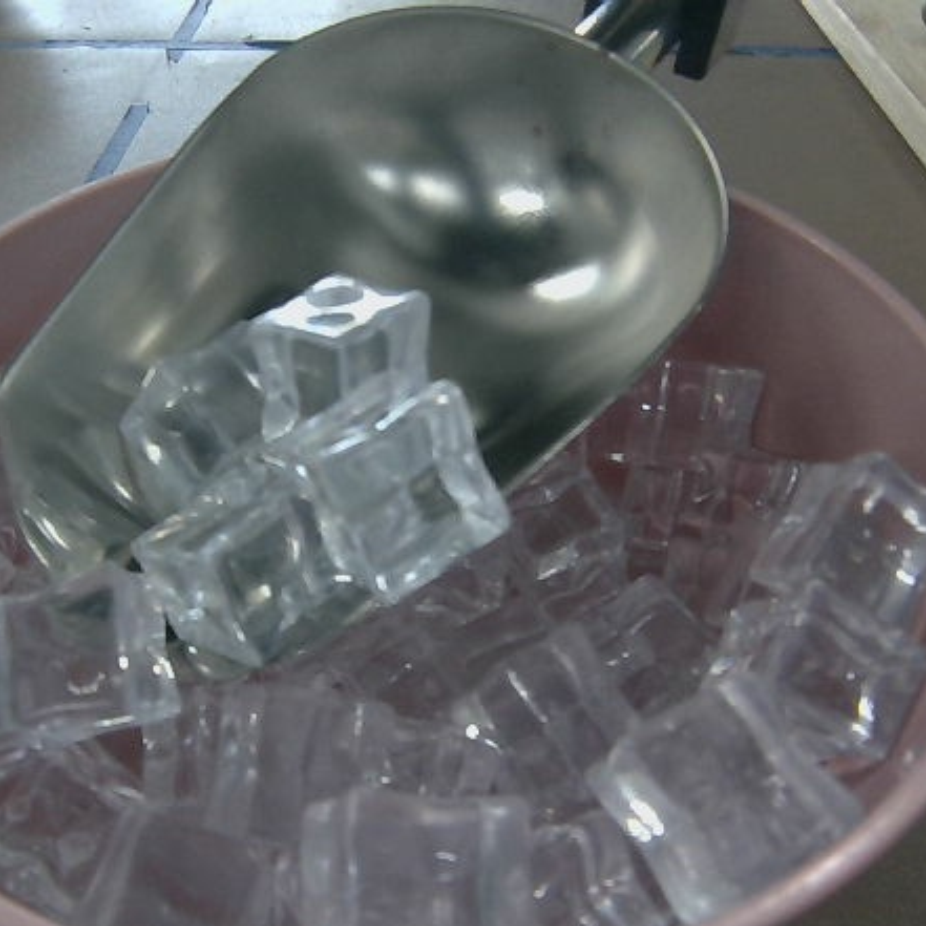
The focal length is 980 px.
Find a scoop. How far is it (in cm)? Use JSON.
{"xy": [488, 162], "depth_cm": 20.2}
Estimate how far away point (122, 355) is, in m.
0.19
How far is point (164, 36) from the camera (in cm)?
53.2
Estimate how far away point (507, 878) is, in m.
0.12
